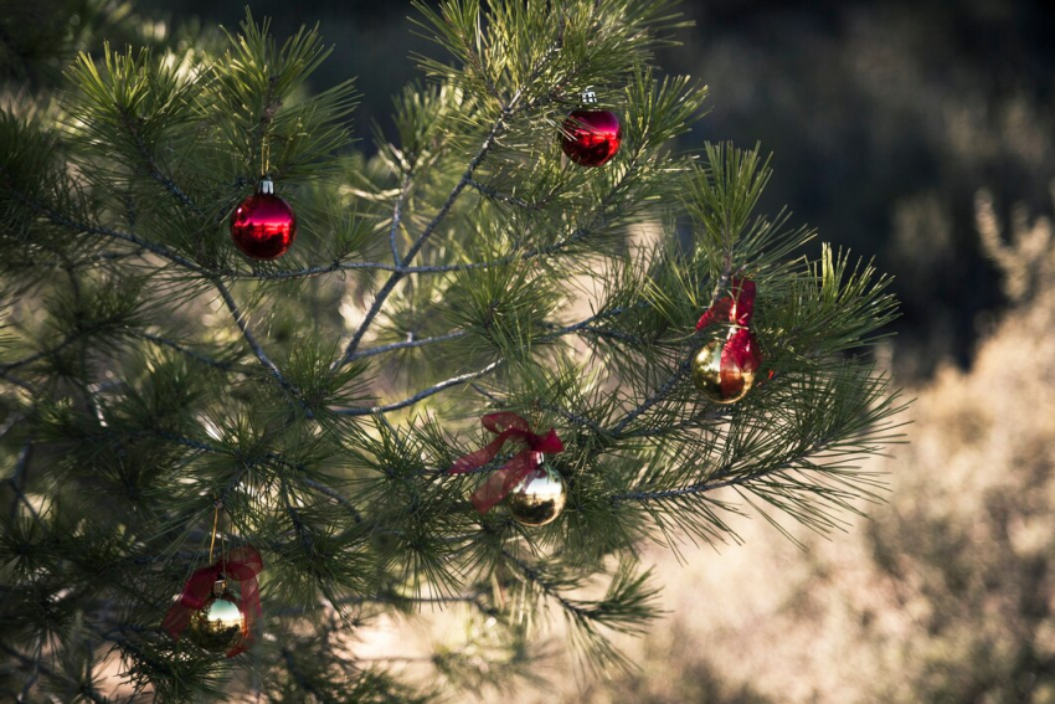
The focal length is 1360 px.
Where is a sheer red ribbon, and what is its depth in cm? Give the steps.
Pixel: (739, 337)
Edge pixels: (735, 277), (736, 392)
Size in the image = √((736 − 735)² + (392 − 277)²) = 115 px
Physical size ≈ 10.0 cm
Distance from the camera = focal length × physical size ÷ size in the image = 1360 × 10.0 ÷ 115 = 118.3 cm
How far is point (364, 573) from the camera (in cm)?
129.1
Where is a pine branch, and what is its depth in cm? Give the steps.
Pixel: (421, 242)
Edge pixels: (334, 369), (505, 116)
Size in the image = √((505 − 334)² + (369 − 116)²) = 305 px
Physical size ≈ 30.5 cm
Distance from the camera = focal length × physical size ÷ size in the image = 1360 × 30.5 ÷ 305 = 136.0 cm
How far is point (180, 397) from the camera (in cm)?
155.4
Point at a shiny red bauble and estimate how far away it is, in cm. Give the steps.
Pixel: (263, 225)
Edge pixels: (261, 258), (266, 180)
Size in the image = √((266 − 261)² + (258 − 180)²) = 78 px
Physical size ≈ 7.1 cm
Distance from the camera = focal length × physical size ÷ size in the image = 1360 × 7.1 ÷ 78 = 123.8 cm
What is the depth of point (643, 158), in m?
1.352
